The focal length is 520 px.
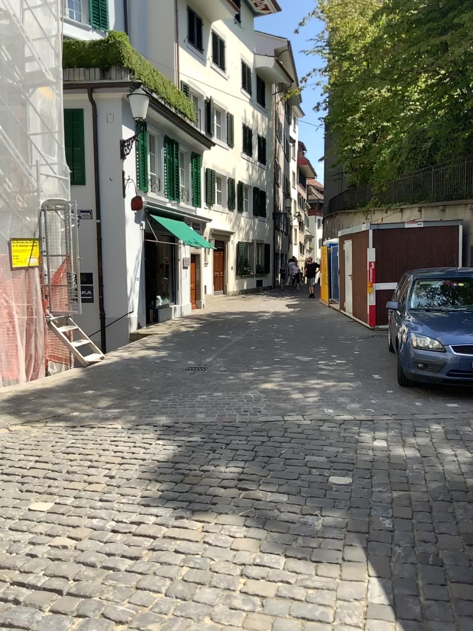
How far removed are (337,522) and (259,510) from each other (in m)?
0.50

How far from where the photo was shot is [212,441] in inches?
186

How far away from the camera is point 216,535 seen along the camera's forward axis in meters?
3.04

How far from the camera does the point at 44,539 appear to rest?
3.04 metres

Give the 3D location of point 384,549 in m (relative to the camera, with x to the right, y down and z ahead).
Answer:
(0.80, 1.29, 2.86)

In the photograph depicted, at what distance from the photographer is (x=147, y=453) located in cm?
446

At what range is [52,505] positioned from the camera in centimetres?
350

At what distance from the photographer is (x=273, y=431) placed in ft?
16.2

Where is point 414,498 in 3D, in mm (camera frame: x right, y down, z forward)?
(1172, 1224, 3482)

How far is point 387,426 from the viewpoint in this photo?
500 centimetres

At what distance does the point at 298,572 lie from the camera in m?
2.66

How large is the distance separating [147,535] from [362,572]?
48.0 inches

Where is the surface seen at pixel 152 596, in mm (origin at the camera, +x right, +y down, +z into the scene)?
(-395, 1319, 2445)

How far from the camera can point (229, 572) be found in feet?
8.75
